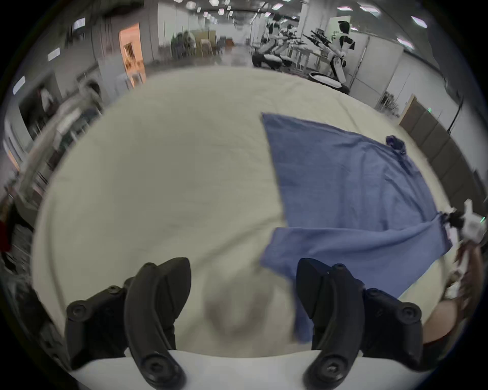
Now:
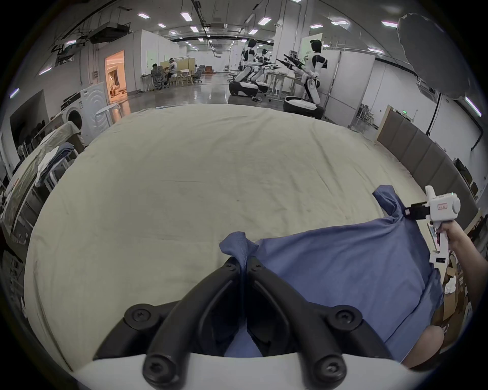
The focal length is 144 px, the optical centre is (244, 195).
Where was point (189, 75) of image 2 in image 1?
[209, 46]
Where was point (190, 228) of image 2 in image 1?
[239, 143]
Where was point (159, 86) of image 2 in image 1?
[178, 57]
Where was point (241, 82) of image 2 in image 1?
[264, 54]
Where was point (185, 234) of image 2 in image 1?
[235, 147]
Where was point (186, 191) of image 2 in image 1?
[232, 120]
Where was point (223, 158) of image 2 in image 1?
[262, 102]
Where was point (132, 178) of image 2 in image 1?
[175, 112]
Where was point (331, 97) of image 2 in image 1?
[357, 79]
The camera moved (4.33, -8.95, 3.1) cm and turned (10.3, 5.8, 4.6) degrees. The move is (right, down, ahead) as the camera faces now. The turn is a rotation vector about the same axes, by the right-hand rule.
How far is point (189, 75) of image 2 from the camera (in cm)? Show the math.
Same point in image 1: (209, 46)
Lens distortion: too large to triangulate
Depth ≈ 450.4 cm
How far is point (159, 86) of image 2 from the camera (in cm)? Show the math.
Same point in image 1: (178, 57)
Lens distortion: too large to triangulate
Depth ≈ 432.5 cm
